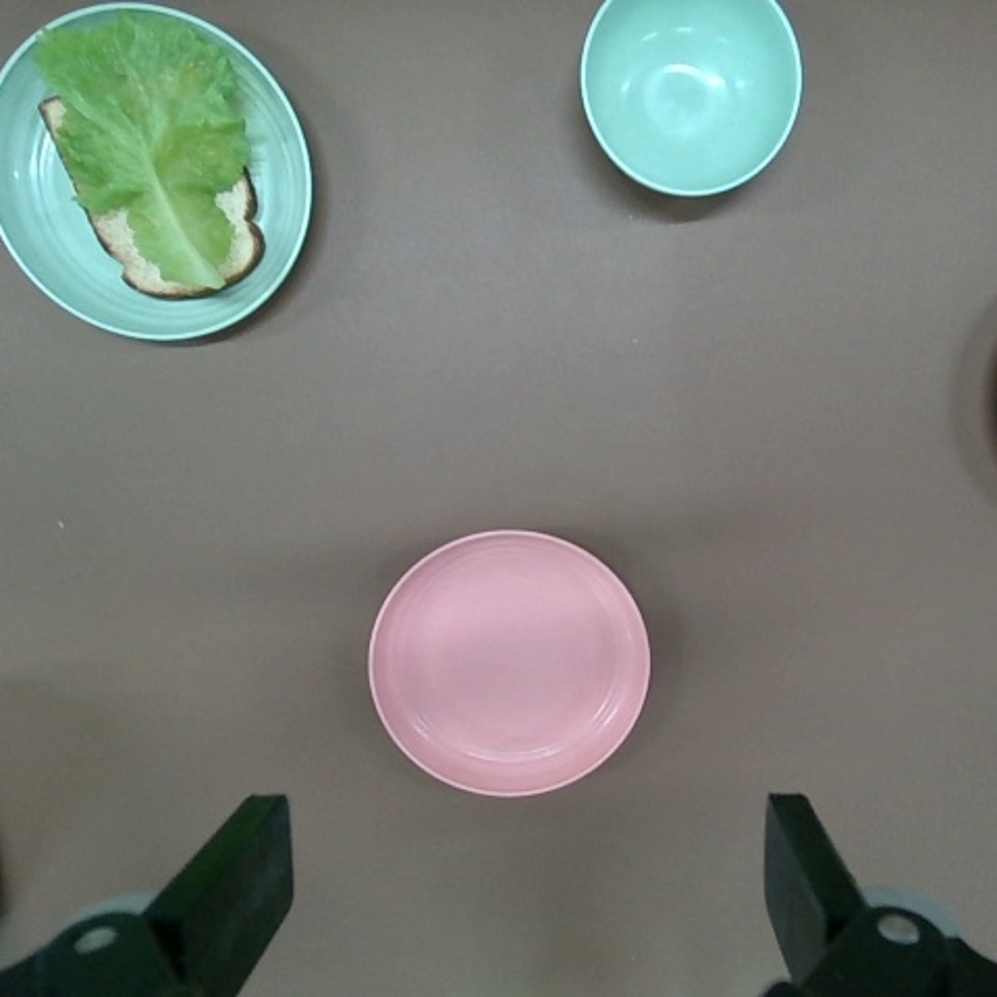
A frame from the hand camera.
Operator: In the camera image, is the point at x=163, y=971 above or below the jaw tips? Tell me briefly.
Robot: In the camera image, the point at x=163, y=971 is below the jaw tips.
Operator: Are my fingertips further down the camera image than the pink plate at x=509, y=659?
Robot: Yes.
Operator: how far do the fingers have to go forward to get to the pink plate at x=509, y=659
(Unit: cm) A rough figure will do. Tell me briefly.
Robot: Roughly 42 cm.
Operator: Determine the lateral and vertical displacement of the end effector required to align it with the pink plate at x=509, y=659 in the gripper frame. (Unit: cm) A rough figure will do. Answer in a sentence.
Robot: It's 4 cm left and 9 cm down.
